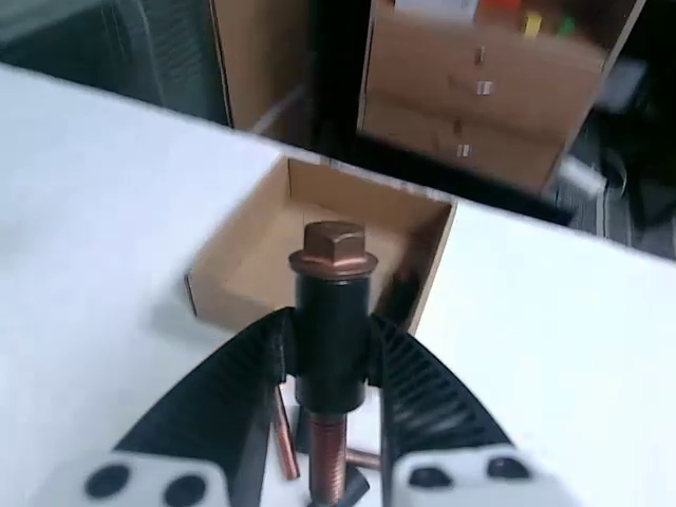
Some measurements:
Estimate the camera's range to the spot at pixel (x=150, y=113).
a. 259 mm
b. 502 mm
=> b
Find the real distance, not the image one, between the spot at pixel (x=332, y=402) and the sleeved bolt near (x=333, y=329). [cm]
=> 2.2 cm
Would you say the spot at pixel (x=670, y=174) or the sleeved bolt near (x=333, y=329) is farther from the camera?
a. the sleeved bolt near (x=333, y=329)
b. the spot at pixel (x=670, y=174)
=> b
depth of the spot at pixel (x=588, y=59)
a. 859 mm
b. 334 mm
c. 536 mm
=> a
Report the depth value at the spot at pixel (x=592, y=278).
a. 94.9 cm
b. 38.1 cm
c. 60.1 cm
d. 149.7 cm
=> b
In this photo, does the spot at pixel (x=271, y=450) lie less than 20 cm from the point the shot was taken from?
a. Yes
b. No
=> b
